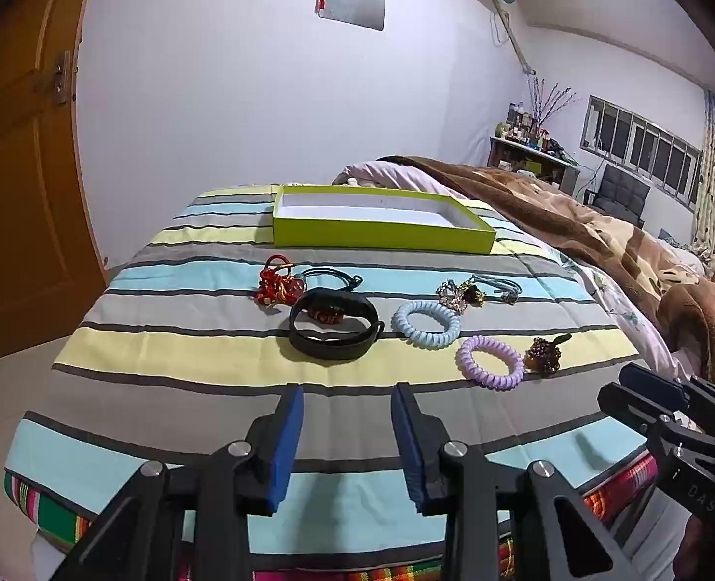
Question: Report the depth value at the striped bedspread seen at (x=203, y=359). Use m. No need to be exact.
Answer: 0.18 metres

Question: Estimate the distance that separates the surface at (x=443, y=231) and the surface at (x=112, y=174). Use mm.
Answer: 1279 millimetres

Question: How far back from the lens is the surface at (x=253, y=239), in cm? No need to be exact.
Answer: 34 centimetres

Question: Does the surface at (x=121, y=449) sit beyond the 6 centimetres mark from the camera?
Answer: Yes

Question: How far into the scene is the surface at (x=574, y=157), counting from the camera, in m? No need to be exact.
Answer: 1.93 metres

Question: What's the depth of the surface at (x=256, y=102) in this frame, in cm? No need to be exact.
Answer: 110 centimetres

